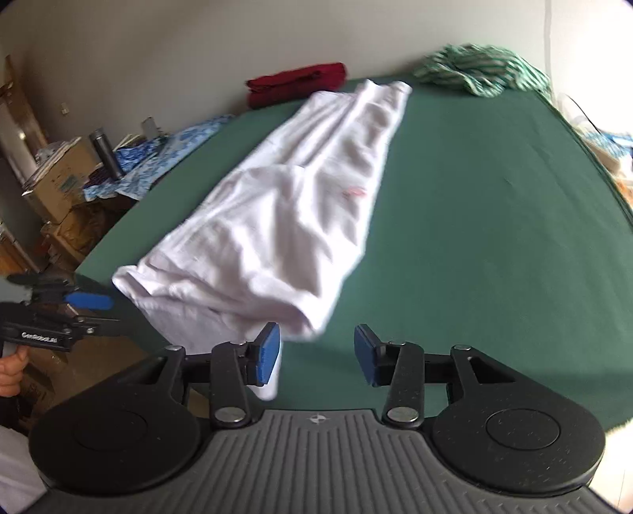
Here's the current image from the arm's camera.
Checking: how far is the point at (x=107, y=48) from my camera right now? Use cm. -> 79.6 cm
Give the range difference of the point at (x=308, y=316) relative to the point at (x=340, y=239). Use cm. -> -6.4 cm
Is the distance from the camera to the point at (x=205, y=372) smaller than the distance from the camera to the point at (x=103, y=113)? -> Yes
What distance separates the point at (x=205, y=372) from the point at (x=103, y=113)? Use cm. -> 166.5 cm
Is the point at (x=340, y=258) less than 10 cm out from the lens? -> No
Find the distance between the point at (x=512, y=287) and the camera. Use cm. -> 17.2 cm
